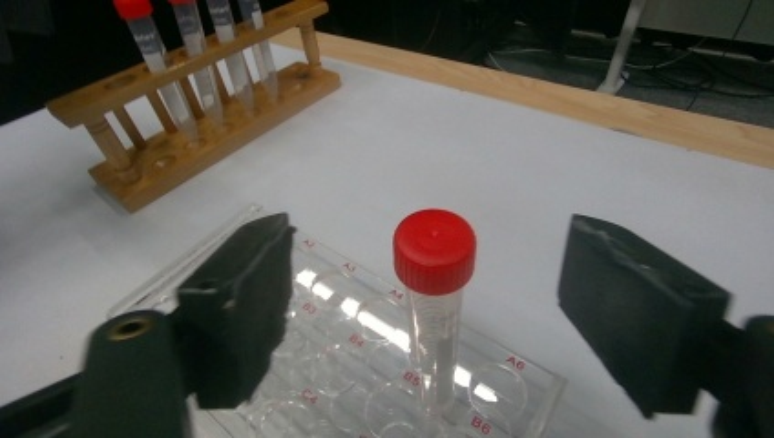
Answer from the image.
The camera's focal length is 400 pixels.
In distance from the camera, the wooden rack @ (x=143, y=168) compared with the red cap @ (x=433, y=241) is farther.
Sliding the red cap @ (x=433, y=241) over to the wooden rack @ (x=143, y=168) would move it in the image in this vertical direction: up.
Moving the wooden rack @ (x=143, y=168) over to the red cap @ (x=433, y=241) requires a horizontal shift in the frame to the right.
